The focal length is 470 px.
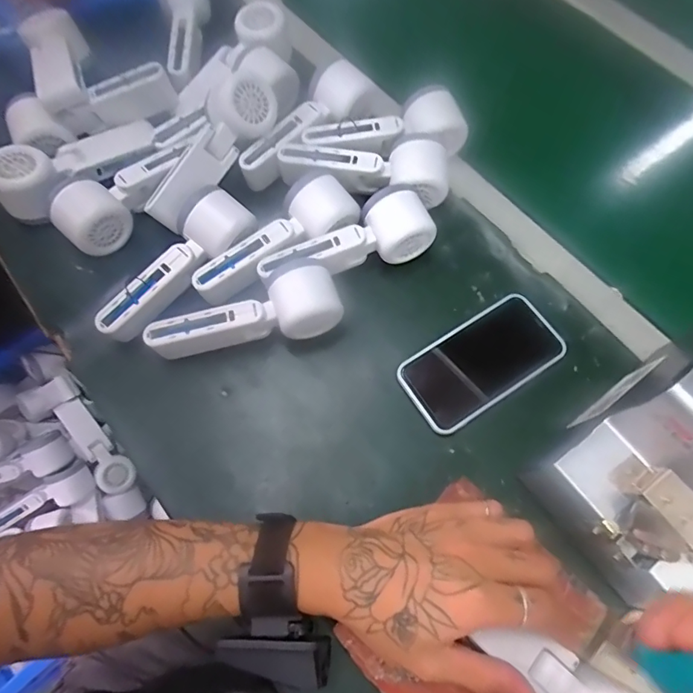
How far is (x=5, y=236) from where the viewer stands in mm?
451

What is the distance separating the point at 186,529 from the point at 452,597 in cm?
17.7

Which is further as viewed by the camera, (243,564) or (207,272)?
(207,272)

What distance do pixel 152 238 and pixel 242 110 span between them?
0.156 m

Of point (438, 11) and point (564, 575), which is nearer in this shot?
point (564, 575)

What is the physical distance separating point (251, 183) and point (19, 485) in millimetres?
595

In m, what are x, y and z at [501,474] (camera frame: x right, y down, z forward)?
(0.130, 0.107, 0.395)

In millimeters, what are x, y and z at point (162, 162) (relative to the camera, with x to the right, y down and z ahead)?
(-177, -177, 451)

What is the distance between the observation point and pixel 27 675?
0.602 metres

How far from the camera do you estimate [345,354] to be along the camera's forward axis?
0.431 metres

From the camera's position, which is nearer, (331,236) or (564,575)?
(564,575)

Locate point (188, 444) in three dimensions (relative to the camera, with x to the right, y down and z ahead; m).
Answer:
(-0.135, 0.084, 0.402)

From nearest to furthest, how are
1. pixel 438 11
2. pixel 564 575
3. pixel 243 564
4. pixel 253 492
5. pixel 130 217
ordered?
1. pixel 243 564
2. pixel 564 575
3. pixel 253 492
4. pixel 130 217
5. pixel 438 11

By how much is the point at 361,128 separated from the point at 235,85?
123mm

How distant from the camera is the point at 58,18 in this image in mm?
477

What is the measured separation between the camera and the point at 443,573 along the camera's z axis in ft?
0.915

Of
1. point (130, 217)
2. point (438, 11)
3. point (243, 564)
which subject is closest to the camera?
point (243, 564)

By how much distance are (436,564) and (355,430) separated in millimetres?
144

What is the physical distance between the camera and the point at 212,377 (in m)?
0.419

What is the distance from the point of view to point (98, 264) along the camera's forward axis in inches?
17.92

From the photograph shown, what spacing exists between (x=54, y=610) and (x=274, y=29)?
0.561 metres

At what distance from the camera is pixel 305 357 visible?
0.431m

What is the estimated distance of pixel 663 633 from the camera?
0.671ft
